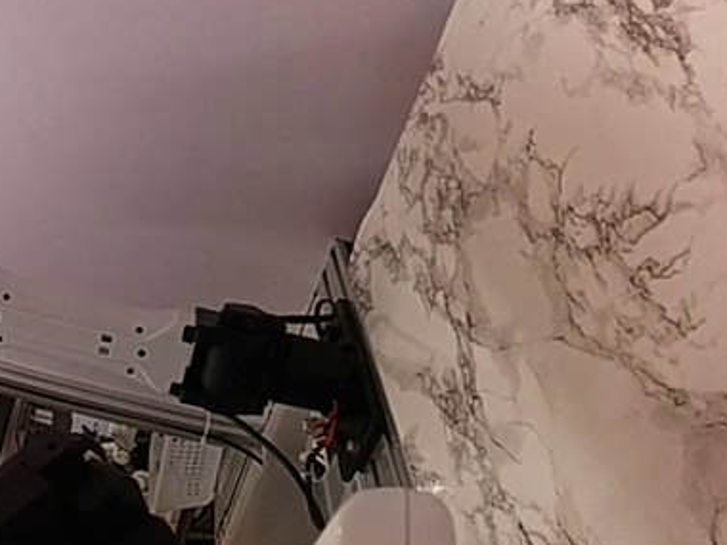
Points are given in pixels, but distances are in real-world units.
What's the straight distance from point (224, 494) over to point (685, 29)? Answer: ~37.5 inches
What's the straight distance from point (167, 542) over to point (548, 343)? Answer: ~8.6 inches
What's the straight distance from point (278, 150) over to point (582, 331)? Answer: ~18.2 inches
